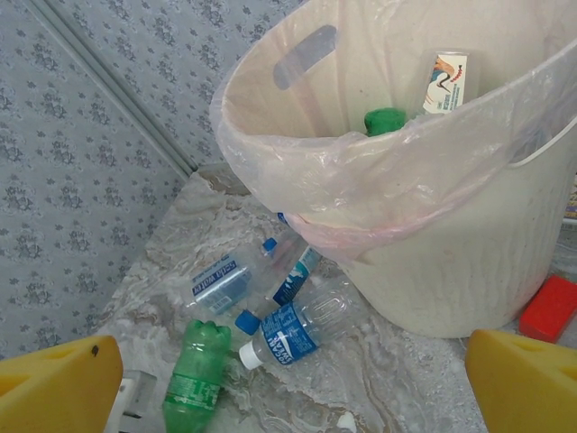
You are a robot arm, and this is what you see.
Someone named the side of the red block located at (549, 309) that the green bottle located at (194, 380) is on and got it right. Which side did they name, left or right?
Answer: left
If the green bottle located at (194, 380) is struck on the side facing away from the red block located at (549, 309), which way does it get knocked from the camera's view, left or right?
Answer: right
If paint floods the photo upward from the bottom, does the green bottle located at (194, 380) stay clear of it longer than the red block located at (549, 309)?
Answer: no
